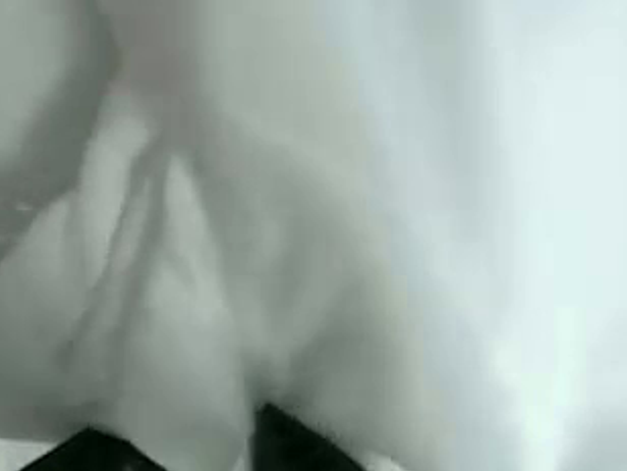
What's the camera depth reading for pixel 192,94? Use centimeters. Roughly is fine. -> About 11 cm
What's the camera depth reading for pixel 454,204? Use centimeters. Roughly is fine. -> About 12 cm
What's the camera depth reading for pixel 347,280? Use centimeters. Roughly is fine. -> About 12 cm
What's the camera depth reading for pixel 167,168? Use centimeters. Roughly is fine. -> About 11 cm
What's the camera depth reading for pixel 147,408? Use centimeters. Roughly is fine. -> About 12 cm
What's the camera depth reading for pixel 615,290? Use centimeters. Roughly is fine. -> About 13 cm
At what distance from the camera does pixel 568,190 appear? Use centimeters. Roughly is fine. -> About 12 cm
